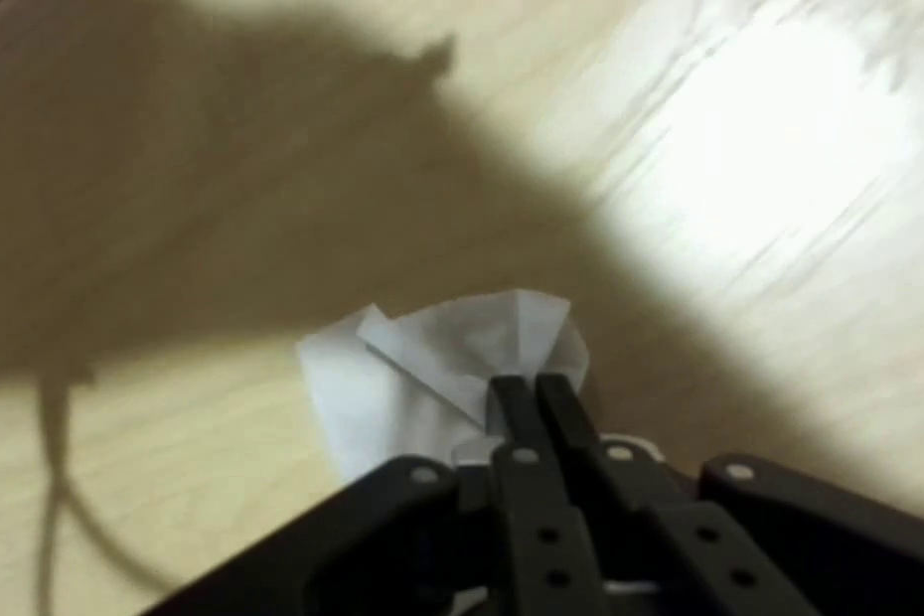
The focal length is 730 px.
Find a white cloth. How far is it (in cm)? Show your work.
Position in the image: (396, 371)
Edges: (313, 402), (585, 348)
Size in pixels = sqrt((585 - 313)^2 + (402 - 348)^2) = 277 px
Real size: about 6.9 cm
Depth = focal length * real size / size in pixels = 730 * 6.9 / 277 = 18.2 cm
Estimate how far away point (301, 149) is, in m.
0.192
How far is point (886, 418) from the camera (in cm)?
15.1
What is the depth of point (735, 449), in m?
0.160
